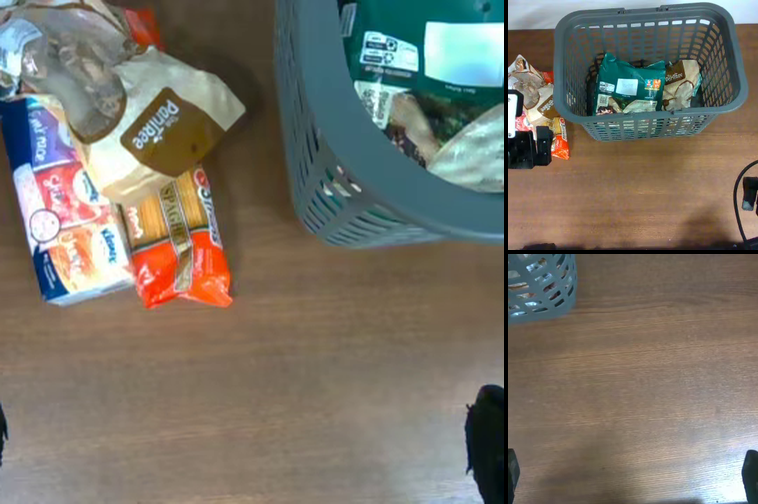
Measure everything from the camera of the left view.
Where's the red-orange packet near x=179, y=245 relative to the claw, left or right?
left

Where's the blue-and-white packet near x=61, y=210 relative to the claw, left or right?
left

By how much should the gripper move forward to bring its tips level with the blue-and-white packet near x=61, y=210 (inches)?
10.9 in

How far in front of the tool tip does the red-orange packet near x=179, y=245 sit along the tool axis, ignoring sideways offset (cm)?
27.9 cm

